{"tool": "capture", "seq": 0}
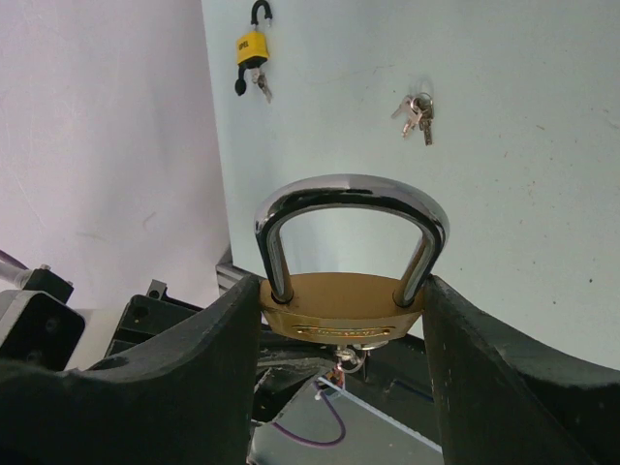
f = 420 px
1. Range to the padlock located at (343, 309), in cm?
about 14.4 centimetres
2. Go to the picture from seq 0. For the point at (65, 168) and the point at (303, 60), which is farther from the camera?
the point at (65, 168)
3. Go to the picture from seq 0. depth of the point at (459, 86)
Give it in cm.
about 38.2 centimetres
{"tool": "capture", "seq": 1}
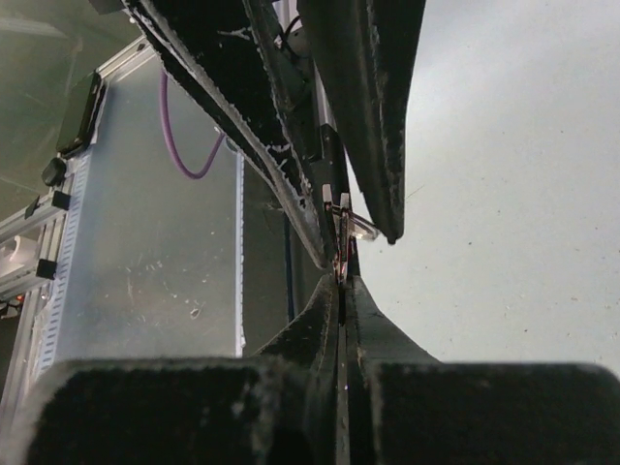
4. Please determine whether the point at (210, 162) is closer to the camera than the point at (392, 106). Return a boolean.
false
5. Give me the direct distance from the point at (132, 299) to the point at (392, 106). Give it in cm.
about 52.7 centimetres
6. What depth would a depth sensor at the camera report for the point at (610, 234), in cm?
about 26.8 centimetres
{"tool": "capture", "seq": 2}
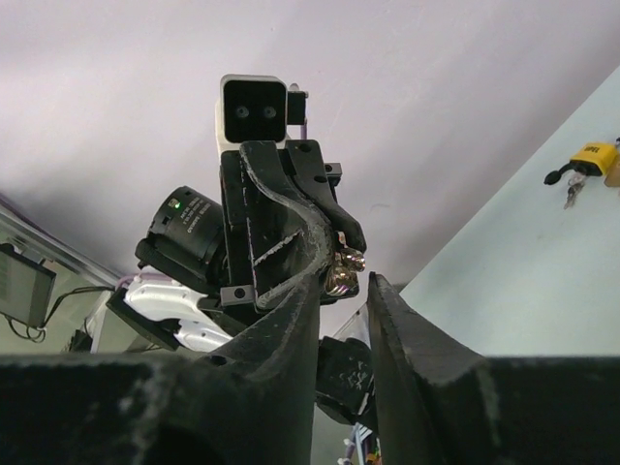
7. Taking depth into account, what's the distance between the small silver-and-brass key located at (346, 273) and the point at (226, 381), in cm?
about 13.2 centimetres
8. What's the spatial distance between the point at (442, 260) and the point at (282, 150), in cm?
about 50.8 centimetres
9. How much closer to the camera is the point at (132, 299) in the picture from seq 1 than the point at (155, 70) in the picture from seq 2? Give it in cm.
13.6 centimetres
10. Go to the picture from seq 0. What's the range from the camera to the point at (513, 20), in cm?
about 33.1 centimetres
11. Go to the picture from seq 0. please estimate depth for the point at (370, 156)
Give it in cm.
about 48.6 centimetres
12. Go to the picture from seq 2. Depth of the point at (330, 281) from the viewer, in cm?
about 17.9 centimetres
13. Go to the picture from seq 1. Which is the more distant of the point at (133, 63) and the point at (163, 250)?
the point at (133, 63)
